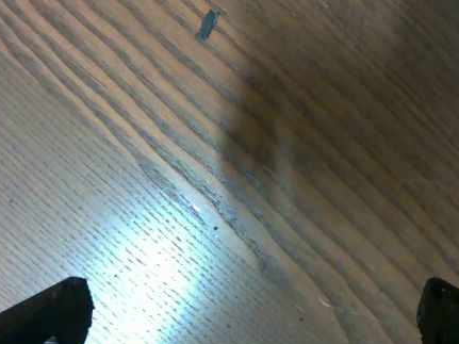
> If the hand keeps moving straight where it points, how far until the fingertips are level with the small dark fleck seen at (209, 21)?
10.8cm.
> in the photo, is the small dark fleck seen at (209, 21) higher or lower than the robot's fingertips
Higher.
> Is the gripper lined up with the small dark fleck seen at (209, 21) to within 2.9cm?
No.
